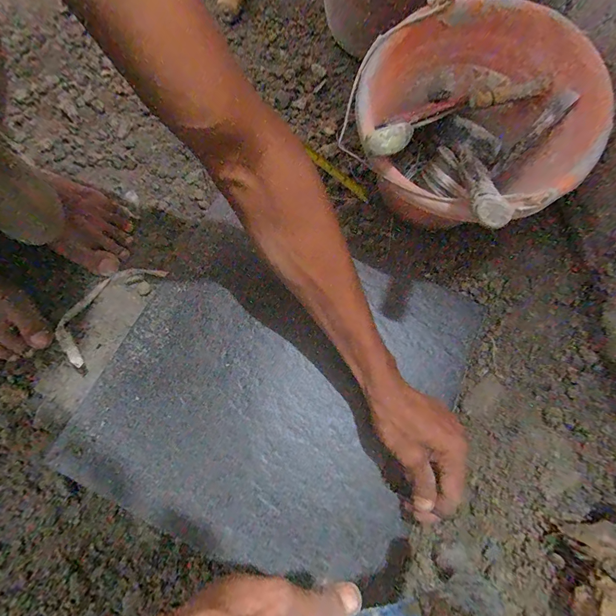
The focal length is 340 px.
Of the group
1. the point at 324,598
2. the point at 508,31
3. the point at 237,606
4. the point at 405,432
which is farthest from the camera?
the point at 508,31

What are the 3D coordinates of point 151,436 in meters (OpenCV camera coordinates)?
(-0.178, 0.147, 0.390)

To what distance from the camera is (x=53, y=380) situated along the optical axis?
412mm

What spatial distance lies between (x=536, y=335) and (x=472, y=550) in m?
0.26

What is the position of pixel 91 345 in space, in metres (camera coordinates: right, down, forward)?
(-0.268, 0.046, 0.425)

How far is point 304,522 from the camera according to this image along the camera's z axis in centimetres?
36.8

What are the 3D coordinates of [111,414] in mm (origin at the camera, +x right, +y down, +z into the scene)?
(-228, 123, 397)

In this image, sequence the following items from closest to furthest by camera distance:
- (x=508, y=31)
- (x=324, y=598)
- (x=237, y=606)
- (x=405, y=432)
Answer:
(x=237, y=606)
(x=324, y=598)
(x=405, y=432)
(x=508, y=31)

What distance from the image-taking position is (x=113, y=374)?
410mm

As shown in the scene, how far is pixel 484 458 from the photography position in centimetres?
40.2

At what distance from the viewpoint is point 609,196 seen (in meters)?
0.37

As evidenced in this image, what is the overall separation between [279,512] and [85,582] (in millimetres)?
216

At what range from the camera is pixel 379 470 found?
15.09 inches

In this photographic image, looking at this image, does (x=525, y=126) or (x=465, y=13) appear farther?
(x=525, y=126)

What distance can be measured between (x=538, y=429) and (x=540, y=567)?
0.14 metres

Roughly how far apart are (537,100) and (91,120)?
24.45 inches

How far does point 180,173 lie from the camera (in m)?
0.50

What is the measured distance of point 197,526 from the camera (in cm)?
36.2

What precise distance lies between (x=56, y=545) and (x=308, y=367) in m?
0.33

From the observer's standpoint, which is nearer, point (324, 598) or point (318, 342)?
point (324, 598)

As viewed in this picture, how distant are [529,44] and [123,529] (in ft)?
2.27

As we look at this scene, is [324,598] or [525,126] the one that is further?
[525,126]

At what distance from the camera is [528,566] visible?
36.4 centimetres
